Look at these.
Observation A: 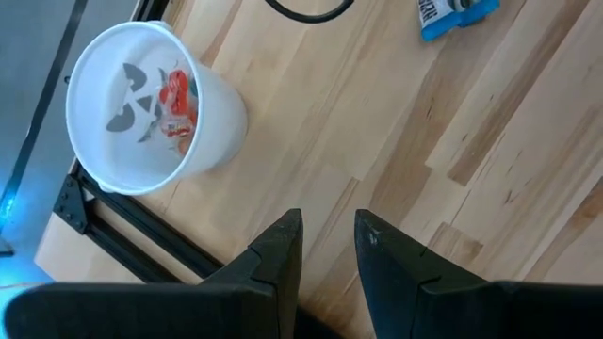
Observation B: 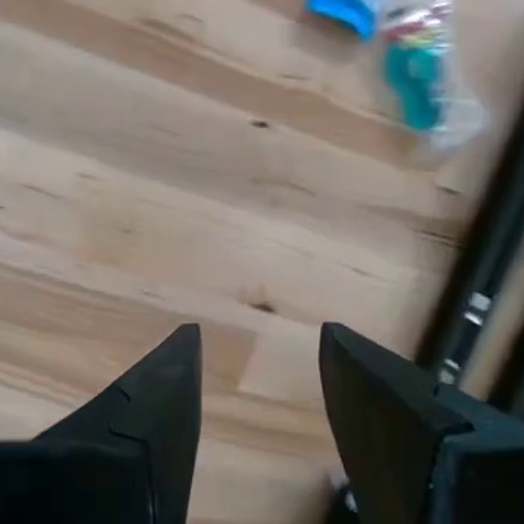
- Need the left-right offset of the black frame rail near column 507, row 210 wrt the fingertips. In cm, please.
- Right 13.1 cm.
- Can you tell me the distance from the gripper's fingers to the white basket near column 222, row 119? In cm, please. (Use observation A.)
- ~20.6 cm.
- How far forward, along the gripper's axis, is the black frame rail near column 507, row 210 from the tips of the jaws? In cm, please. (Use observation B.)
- ~13.3 cm.
